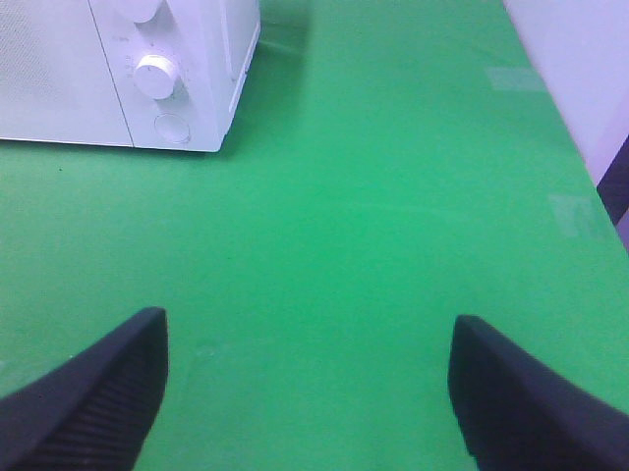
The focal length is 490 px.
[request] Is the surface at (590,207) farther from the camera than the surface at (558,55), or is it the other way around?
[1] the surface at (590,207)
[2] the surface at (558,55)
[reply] [2]
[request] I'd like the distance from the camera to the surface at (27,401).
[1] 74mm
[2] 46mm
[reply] [1]
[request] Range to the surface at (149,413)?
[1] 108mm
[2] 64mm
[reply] [1]
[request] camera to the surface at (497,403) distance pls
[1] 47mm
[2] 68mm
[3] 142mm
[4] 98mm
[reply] [4]
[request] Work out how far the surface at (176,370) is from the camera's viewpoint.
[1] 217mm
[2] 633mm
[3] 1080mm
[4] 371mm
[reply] [4]
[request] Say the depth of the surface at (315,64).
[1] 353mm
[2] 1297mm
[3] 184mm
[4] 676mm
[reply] [4]
